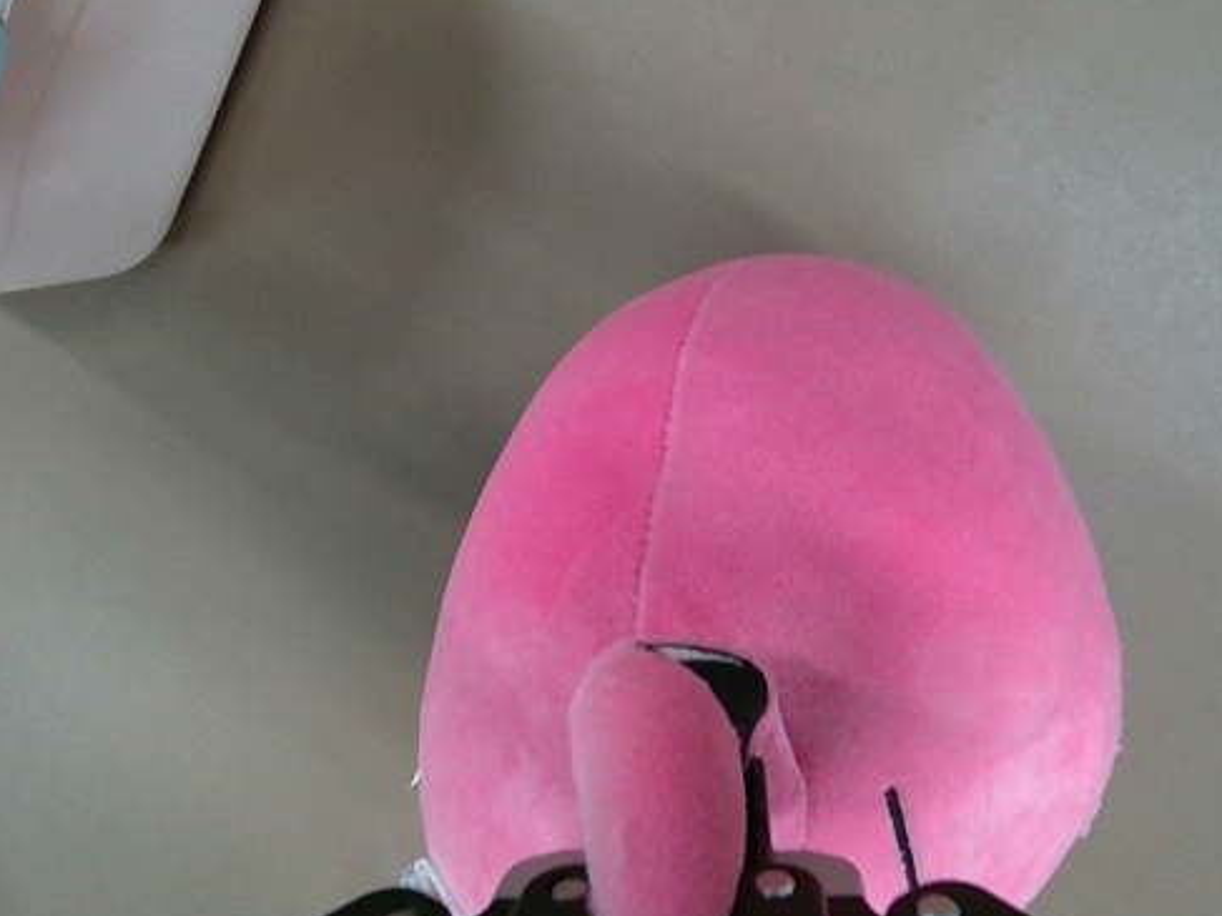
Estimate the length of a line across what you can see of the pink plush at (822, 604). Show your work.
Actual size ≈ 13.5 cm
Opposite edges: (423, 784), (1071, 493)
Size in the image = √((1071 − 423)² + (784 − 493)²) = 710 px
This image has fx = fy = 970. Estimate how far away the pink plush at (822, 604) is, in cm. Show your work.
Depth = focal length × actual size ÷ size in the image = 970 × 13.5 ÷ 710 = 18.4 cm
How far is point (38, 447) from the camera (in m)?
0.480
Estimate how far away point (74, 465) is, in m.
0.478
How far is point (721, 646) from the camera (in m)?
0.159
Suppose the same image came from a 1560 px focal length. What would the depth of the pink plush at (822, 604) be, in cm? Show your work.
Depth = focal length × actual size ÷ size in the image = 1560 × 13.5 ÷ 710 = 29.7 cm
